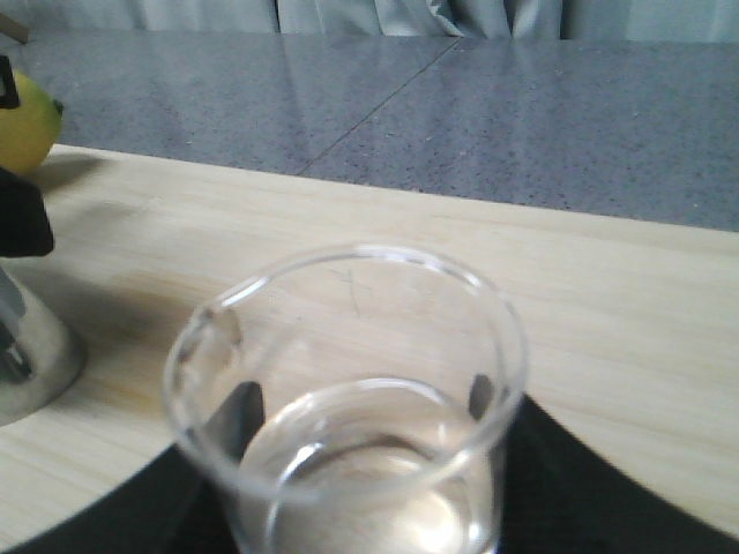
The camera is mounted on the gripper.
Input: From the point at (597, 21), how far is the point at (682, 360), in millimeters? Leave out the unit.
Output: 426
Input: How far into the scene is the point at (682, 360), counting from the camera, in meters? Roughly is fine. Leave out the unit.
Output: 0.15
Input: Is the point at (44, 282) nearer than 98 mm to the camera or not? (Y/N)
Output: N
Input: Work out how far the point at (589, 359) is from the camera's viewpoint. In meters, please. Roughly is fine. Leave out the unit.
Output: 0.15
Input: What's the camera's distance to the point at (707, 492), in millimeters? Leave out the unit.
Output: 117
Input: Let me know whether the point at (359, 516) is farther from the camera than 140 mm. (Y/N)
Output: N
